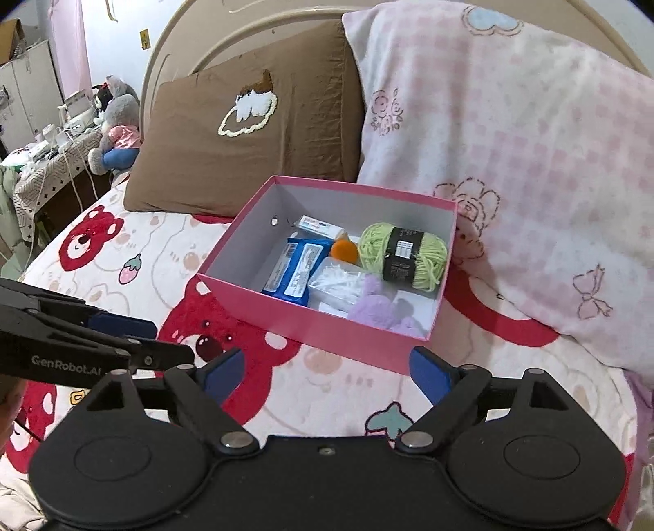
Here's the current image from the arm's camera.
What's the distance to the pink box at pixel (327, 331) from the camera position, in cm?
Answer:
32.5
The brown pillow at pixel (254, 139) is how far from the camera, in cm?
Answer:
47.0
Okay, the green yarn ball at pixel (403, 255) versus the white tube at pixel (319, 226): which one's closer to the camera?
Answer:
green yarn ball
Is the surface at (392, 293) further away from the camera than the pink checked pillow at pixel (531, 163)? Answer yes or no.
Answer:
Yes
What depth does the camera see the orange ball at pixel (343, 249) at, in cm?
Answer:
42.8
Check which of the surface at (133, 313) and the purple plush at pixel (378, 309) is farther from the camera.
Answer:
surface at (133, 313)
